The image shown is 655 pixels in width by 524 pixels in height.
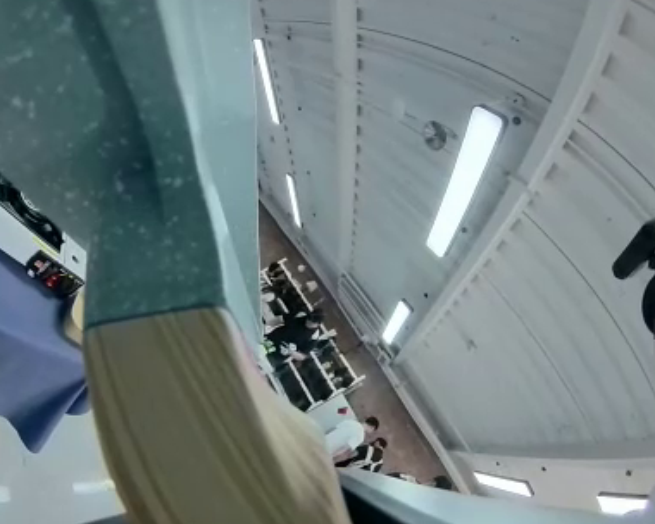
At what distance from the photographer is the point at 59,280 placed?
401 mm

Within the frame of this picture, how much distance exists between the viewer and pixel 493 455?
7.859 feet

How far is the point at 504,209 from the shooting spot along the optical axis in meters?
1.600

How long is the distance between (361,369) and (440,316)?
1799 millimetres

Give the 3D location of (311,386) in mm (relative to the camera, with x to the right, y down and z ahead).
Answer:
(-236, 1958, 3773)

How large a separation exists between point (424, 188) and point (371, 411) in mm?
3224

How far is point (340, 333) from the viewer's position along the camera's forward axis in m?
4.383

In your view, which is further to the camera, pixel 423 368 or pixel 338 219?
pixel 338 219

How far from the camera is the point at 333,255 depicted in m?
4.936

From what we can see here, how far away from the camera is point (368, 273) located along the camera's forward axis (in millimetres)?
4368

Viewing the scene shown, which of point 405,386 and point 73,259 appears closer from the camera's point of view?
point 73,259

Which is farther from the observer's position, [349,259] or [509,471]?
[349,259]

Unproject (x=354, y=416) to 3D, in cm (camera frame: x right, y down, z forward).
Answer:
(45.8, 231.1, 349.3)

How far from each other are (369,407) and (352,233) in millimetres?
2800

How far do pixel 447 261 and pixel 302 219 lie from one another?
3210 mm

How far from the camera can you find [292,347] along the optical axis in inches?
107.84

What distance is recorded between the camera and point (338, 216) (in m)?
4.283

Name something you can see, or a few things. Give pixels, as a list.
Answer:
- pan (71, 80)
- handle (224, 478)
